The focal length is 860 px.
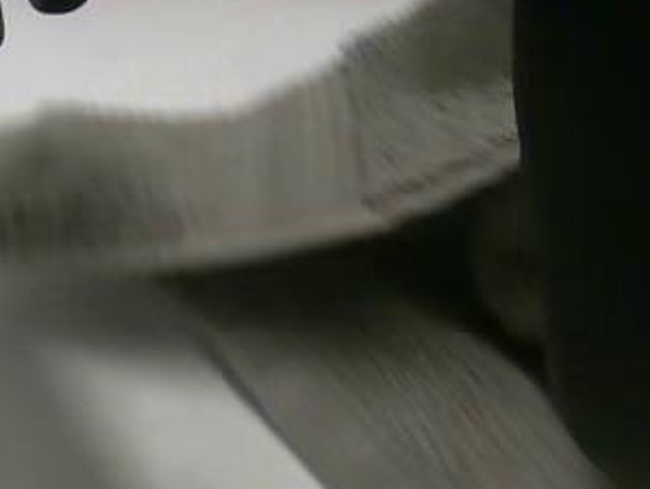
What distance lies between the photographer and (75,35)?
0.518 meters

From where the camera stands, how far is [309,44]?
0.594m

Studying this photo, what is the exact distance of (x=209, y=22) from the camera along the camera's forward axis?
1.961ft

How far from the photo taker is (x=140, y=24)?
562mm

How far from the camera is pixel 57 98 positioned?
0.421m

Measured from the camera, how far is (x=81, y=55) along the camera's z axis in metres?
0.487

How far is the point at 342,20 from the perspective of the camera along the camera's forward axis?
67.4 cm

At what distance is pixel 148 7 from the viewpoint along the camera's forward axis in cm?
60.3
